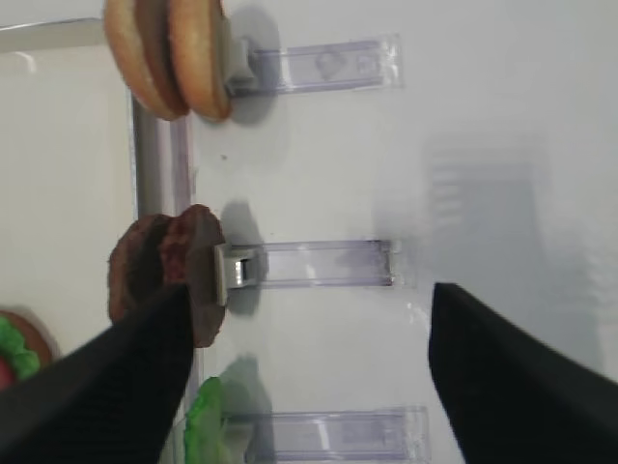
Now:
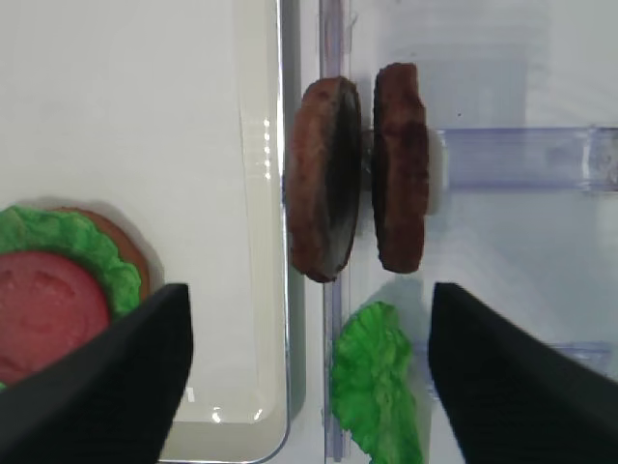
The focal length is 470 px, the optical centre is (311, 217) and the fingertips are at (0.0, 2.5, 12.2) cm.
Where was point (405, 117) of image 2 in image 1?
[171, 241]
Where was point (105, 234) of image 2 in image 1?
[16, 329]
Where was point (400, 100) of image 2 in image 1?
[173, 230]
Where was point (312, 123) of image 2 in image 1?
[122, 245]
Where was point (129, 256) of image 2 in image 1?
[34, 346]
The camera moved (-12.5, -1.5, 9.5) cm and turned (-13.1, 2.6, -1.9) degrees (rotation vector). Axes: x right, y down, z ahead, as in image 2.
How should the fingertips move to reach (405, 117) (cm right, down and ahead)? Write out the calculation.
Same point in image 1: (171, 241)
Lens distortion: small
With the camera's turn undone = (171, 241) rotated by (13.1, -2.6, 1.9) degrees = (146, 127)
Parallax in x = 146 - 405 = -259 px
Pixels from centre = 146 - 311 = -165 px
Depth = (focal length * move right - pixels from centre * move ahead) / parallax = (470 * (-12.5) - (-165) * 9.5) / (-259) = (-5875 - (-1567.5)) / (-259) = -4307.5 / (-259) = 16.6 cm
Right of the camera = (x - centre x) * depth / focal length = (405 - 311) * 16.6 / 470 = 3.3 cm
Down from the camera = (y - centre y) * depth / focal length = (117 - 217) * 16.6 / 470 = -3.5 cm
Offset = (right, down, depth) - fingertips = (3.3, -3.5, 16.6) - (0.0, 2.5, 12.2) = (3.3, -6.0, 4.4) cm
If I closed now, would that point be between the fingertips? no
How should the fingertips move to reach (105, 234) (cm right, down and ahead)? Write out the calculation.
Same point in image 1: (16, 329)
Lens distortion: small
With the camera's turn undone = (16, 329) rotated by (13.1, -2.6, 1.9) degrees = (-8, 211)
Parallax in x = -8 - 105 = -113 px
Pixels from centre = -8 - 311 = -319 px
Depth = (focal length * move right - pixels from centre * move ahead) / parallax = (470 * (-12.5) - (-319) * 9.5) / (-113) = (-5875 - (-3030.5)) / (-113) = -2844.5 / (-113) = 25.2 cm
Right of the camera = (x - centre x) * depth / focal length = (105 - 311) * 25.2 / 470 = -11.0 cm
Down from the camera = (y - centre y) * depth / focal length = (234 - 217) * 25.2 / 470 = 0.9 cm
Offset = (right, down, depth) - fingertips = (-11.0, 0.9, 25.2) - (0.0, 2.5, 12.2) = (-11.0, -1.6, 13.0) cm
If I closed now, would that point be between the fingertips? no
